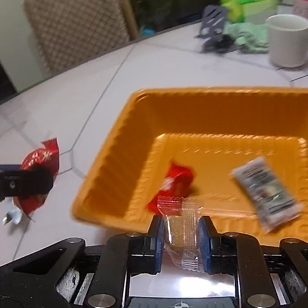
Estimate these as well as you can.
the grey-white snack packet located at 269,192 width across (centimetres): 4.2
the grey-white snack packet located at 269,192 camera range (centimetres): 28.4
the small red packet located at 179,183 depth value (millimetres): 309
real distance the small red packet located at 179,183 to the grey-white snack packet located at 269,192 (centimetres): 10.1
